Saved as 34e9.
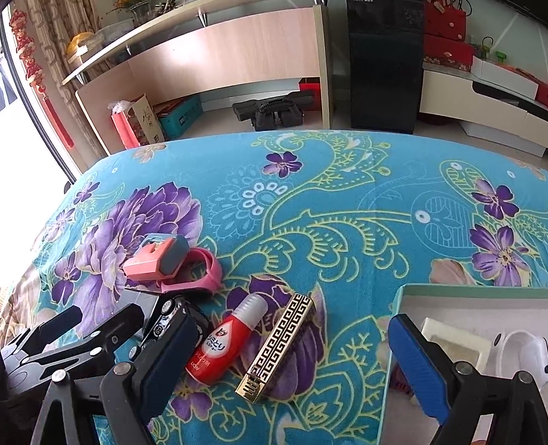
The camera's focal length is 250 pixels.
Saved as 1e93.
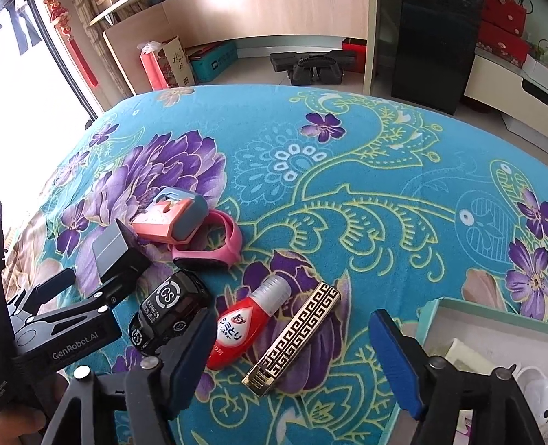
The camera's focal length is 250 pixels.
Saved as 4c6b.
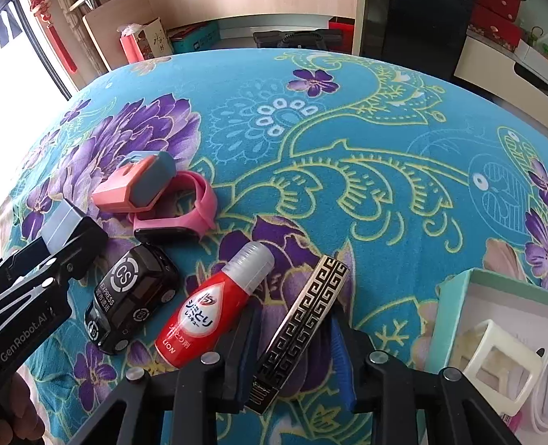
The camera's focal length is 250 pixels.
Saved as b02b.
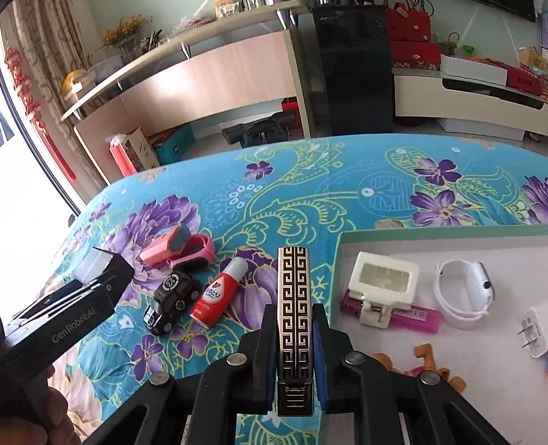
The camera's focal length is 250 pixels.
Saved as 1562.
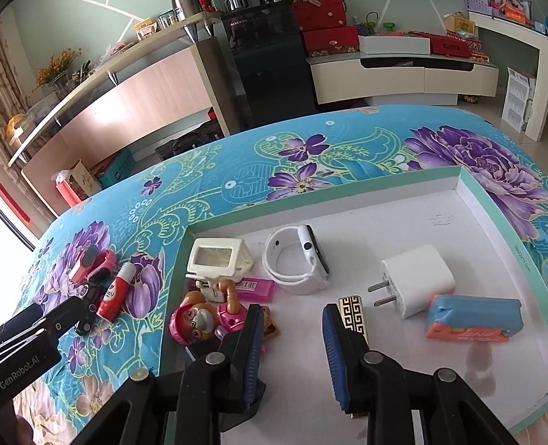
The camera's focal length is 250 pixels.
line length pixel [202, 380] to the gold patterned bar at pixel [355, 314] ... 111 millimetres
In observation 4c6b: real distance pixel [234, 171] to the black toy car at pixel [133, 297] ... 98 millimetres
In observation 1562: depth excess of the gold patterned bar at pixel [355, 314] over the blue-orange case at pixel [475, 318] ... 44 millimetres
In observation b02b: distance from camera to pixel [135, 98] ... 1331 millimetres
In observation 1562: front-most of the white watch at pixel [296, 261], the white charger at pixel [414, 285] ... the white charger
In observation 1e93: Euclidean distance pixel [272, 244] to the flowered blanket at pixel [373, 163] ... 112 millimetres
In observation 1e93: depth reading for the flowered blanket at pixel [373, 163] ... 200 millimetres
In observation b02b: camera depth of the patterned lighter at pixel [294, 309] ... 107 millimetres
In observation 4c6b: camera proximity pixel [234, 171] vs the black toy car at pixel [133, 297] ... the black toy car at pixel [133, 297]
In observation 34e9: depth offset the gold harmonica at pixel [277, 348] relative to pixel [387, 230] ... -57 millimetres
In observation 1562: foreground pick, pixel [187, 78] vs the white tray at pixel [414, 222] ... the white tray at pixel [414, 222]
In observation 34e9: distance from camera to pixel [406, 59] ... 781 millimetres
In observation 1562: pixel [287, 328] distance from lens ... 171 millimetres
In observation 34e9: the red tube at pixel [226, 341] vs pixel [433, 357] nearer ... pixel [433, 357]
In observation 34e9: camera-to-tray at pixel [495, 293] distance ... 118 millimetres
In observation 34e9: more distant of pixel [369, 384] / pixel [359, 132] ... pixel [359, 132]
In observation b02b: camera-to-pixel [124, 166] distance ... 1261 millimetres
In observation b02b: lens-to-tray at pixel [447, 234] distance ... 183 millimetres
